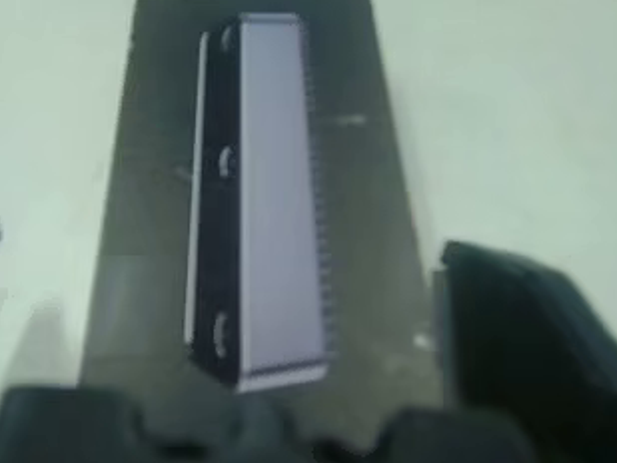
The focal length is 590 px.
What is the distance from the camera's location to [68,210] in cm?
13.3

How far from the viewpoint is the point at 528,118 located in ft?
0.493

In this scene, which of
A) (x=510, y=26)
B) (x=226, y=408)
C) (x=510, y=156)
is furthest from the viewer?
(x=510, y=26)

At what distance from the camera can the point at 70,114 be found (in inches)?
5.99

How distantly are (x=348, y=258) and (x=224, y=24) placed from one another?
0.218 feet

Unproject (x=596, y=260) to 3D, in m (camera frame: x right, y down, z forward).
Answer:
(0.056, 0.006, 0.127)

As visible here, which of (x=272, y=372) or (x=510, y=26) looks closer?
(x=272, y=372)

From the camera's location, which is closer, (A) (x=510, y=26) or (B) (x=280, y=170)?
(B) (x=280, y=170)

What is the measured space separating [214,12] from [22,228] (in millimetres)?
66

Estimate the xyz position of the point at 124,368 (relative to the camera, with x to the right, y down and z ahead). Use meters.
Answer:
(-0.028, 0.021, 0.086)

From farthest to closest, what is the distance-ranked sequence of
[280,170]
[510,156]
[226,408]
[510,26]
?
[510,26] > [510,156] > [280,170] > [226,408]

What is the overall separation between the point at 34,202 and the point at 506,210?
0.349ft

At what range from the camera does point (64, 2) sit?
18.1 cm

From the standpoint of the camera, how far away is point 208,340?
0.089 m

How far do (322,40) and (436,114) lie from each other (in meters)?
0.037

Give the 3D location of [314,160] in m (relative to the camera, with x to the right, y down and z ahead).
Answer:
(0.001, -0.013, 0.111)

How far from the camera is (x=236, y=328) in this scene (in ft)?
0.295

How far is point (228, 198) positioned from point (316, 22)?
51mm

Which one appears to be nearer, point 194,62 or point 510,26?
point 194,62

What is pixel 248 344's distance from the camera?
0.088m

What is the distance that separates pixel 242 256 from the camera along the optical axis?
0.320ft

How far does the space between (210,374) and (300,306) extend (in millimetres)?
18

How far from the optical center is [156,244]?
100 mm
